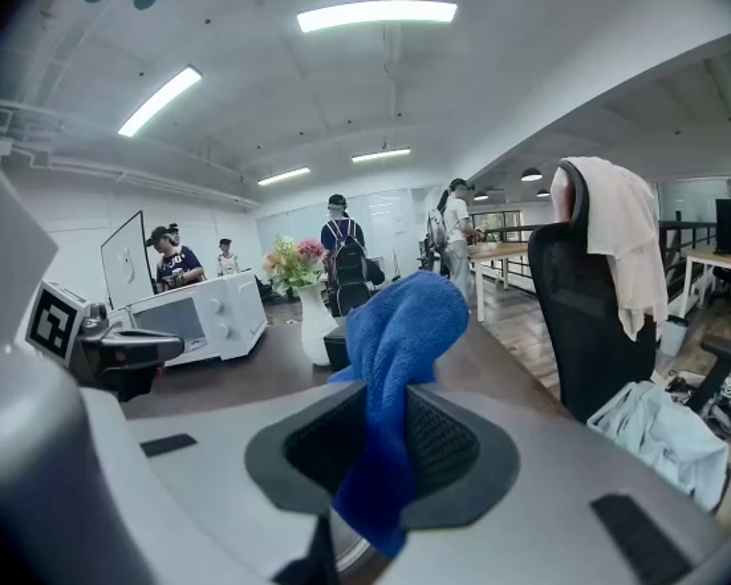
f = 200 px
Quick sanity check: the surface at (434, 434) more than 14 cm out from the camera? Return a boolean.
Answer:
False
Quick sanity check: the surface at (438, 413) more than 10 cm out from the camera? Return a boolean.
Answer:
False
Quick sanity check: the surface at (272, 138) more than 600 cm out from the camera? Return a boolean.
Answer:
False
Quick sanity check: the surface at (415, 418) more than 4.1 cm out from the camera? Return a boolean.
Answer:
True
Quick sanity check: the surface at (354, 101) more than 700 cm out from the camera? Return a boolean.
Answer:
False
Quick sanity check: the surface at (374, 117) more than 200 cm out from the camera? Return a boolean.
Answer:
True
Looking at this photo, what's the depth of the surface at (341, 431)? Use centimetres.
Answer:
Roughly 8.2 cm.
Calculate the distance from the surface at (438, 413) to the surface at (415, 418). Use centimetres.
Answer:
Roughly 2.1 cm.
